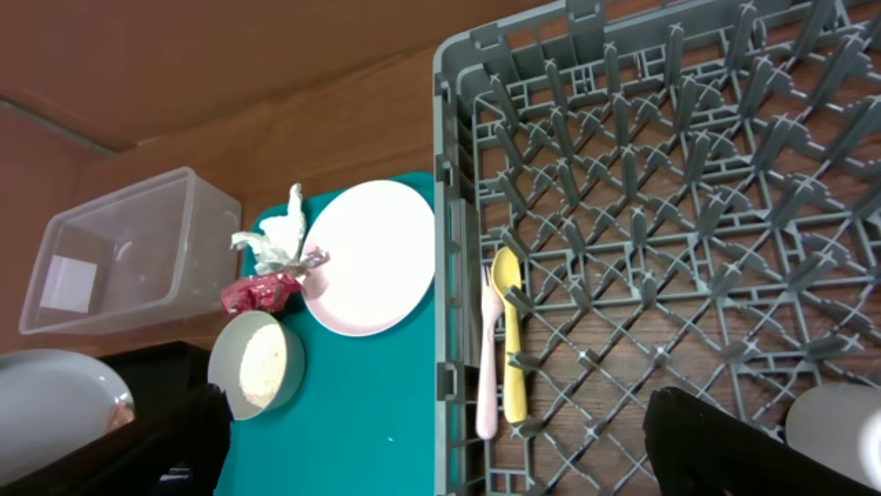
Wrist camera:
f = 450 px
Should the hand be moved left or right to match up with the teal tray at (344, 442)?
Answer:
From what I can see, left.
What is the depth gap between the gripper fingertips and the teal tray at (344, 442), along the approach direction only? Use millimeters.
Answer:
Looks like 272 mm.
